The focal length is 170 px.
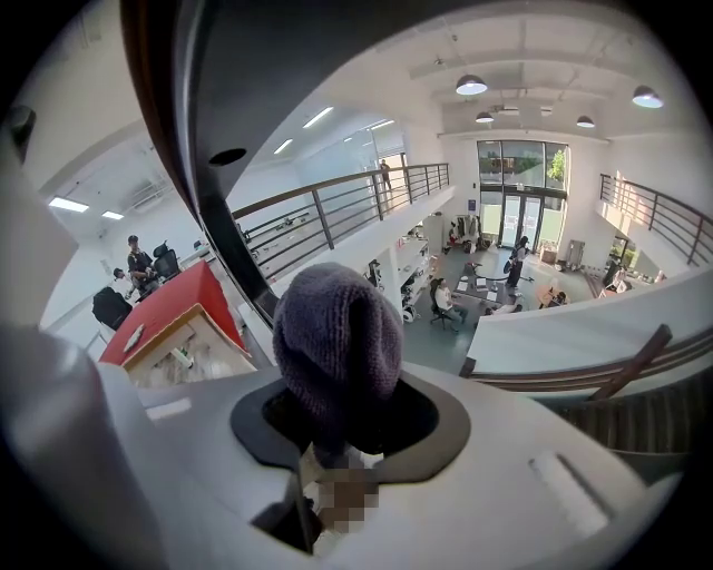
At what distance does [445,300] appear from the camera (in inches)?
133.70

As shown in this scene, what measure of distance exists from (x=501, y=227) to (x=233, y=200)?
981.6 centimetres

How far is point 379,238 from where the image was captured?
8.541ft

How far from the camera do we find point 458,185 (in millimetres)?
5068

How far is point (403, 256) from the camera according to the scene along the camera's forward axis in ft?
13.312

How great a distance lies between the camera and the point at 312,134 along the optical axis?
4.434m

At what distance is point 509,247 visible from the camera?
16.608ft

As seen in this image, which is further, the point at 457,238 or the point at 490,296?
the point at 457,238

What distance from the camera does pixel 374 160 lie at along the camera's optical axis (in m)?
4.036

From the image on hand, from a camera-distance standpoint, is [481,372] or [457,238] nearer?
[481,372]

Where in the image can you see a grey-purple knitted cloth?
(337, 346)

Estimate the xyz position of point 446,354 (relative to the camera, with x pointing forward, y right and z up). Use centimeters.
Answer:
(307.1, 184.2, -147.7)

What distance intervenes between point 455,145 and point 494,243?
3912 millimetres

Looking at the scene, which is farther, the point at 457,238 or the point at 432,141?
the point at 457,238

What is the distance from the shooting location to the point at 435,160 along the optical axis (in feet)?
14.145

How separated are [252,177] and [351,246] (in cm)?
577.3

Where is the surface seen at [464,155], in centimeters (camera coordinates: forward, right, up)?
(436.8, 369.6, 441.1)

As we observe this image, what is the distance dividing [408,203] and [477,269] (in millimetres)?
3284
